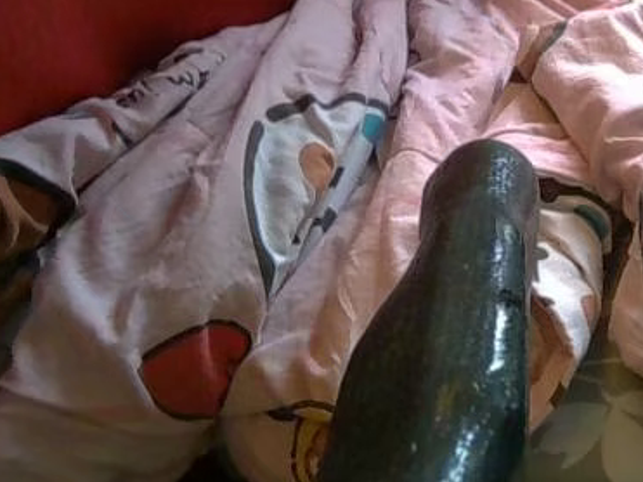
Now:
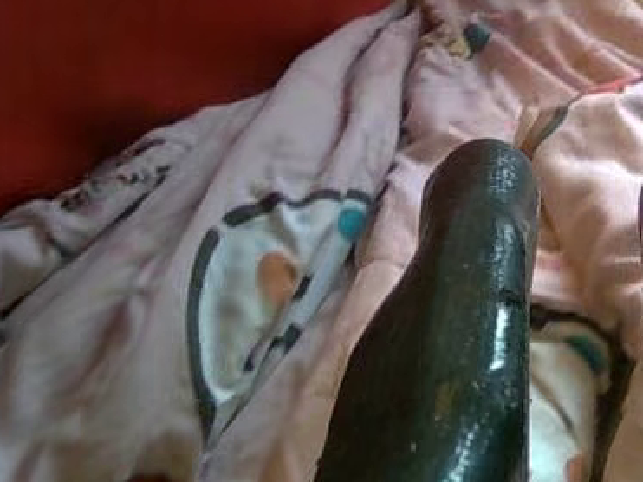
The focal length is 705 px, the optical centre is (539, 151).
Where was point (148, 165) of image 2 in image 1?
[191, 69]
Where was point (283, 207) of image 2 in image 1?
[316, 106]
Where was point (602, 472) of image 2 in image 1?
[610, 310]
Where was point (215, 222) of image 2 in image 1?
[259, 117]
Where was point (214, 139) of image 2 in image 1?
[243, 52]
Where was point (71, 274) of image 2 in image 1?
[135, 159]
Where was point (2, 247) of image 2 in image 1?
[76, 132]
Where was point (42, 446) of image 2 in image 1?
[135, 290]
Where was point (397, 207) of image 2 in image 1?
[417, 109]
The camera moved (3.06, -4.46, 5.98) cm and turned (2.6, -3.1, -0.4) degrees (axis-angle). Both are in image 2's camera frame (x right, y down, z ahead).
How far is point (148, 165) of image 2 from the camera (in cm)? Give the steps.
In image 1: (191, 69)
Lens distortion: small
Corrected for the turn = (191, 69) rotated by (-2.6, 3.1, 0.4) degrees = (239, 101)
Shift in x = 239 − 148 = 91 px
Pixels from centre = 239 − 539 = -300 px
Depth = (focal length × move right − pixels from centre × move ahead) ÷ shift = (705 × 3.06 − (-300) × 5.98) ÷ 91 = (2157.3 − (-1794)) ÷ 91 = 3951.3 ÷ 91 = 43.4 cm
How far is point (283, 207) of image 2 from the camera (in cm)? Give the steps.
In image 1: (316, 106)
Lens distortion: small
Corrected for the turn = (316, 106) rotated by (-2.6, 3.1, 0.4) degrees = (358, 137)
Shift in x = 358 − 283 = 75 px
Pixels from centre = 358 − 539 = -181 px
Depth = (focal length × move right − pixels from centre × move ahead) ÷ shift = (705 × 3.06 − (-181) × 5.98) ÷ 75 = (2157.3 − (-1082.38)) ÷ 75 = 3239.68 ÷ 75 = 43.2 cm
